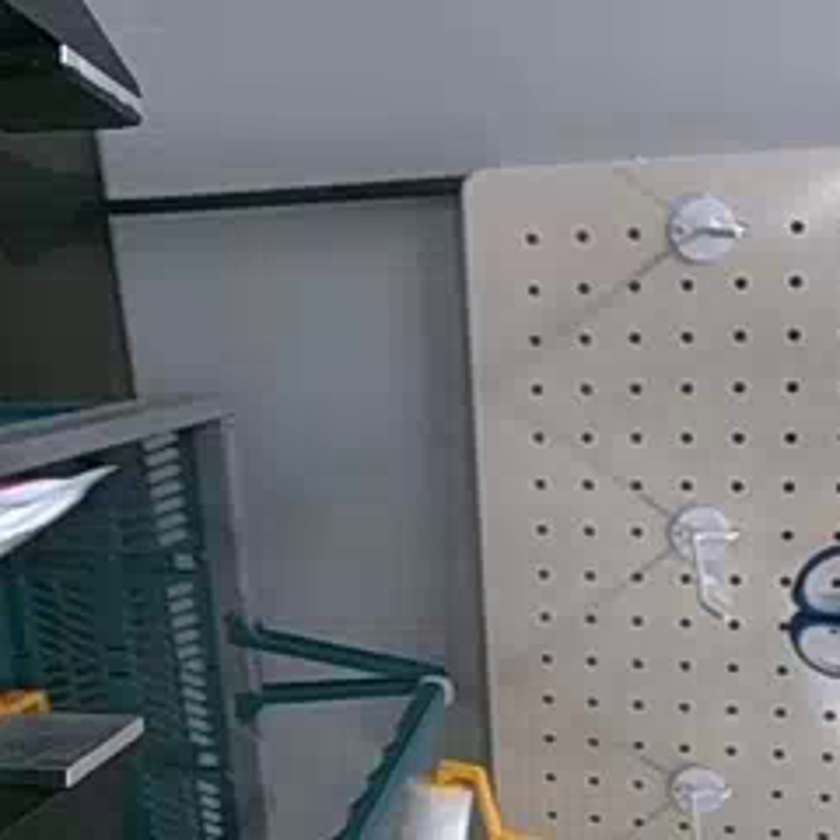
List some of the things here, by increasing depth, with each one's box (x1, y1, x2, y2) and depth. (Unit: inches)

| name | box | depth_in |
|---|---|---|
| white hook | [668, 196, 749, 262] | 16.2 |
| green plastic basket | [0, 430, 238, 840] | 16.5 |
| white hook | [668, 508, 738, 620] | 17.4 |
| yellow plastic object | [430, 760, 536, 840] | 18.1 |
| white hook | [668, 766, 732, 840] | 18.9 |

